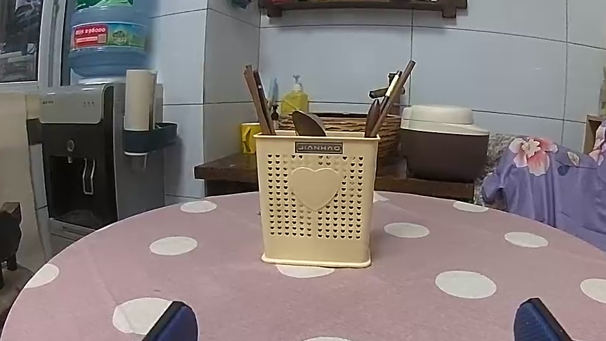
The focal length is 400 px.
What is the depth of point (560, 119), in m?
1.33
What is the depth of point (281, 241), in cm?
46.6
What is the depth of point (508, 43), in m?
1.30
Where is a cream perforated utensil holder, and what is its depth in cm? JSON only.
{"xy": [313, 182], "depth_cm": 44.5}
